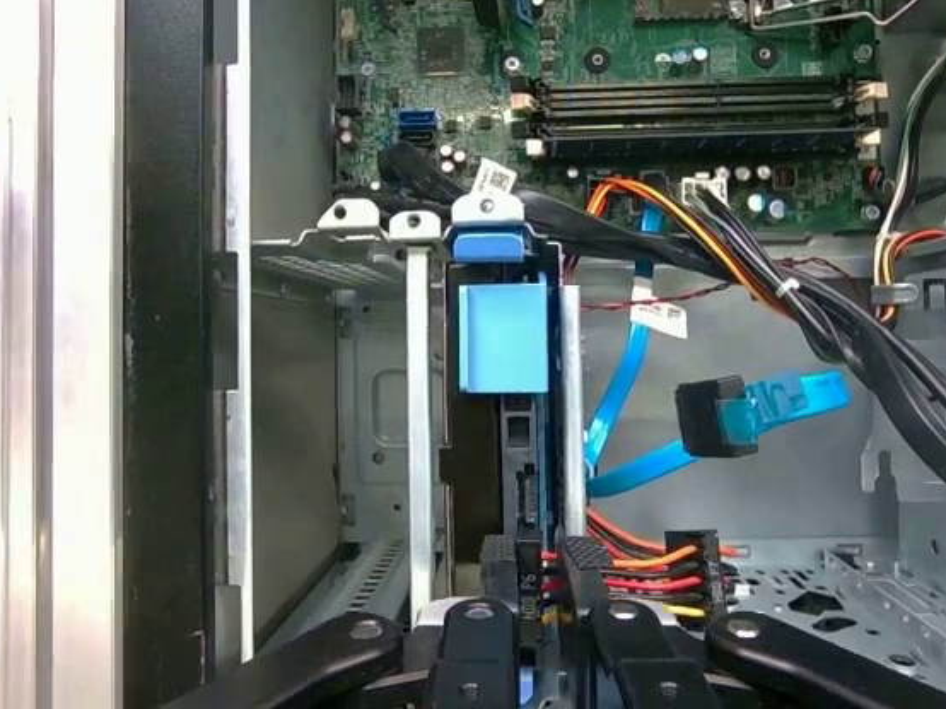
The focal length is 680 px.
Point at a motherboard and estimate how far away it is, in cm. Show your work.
Position in the image: (557, 35)
Edges: (338, 61), (876, 61)
Span in pixels = 876 - 338 = 538 px
Actual span ≈ 24.3 cm
Depth = focal length · actual span / span in pixels = 680 · 24.3 / 538 = 30.7 cm
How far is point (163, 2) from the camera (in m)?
0.153
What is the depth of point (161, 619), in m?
0.147
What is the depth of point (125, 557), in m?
0.148
